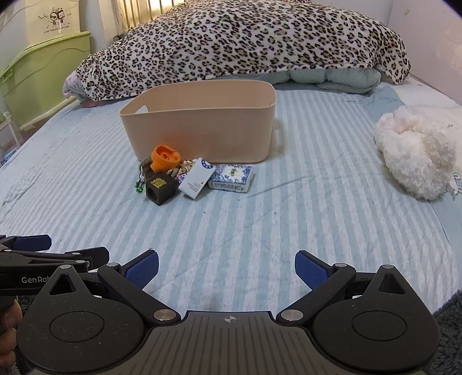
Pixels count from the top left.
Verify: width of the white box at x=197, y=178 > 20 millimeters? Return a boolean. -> true
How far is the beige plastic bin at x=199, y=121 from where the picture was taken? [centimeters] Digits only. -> 32.5
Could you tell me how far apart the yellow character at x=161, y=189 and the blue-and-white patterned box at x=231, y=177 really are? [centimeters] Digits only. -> 10.8
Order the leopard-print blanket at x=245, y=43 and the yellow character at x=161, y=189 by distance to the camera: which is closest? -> yellow character
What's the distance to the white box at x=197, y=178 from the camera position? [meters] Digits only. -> 0.321
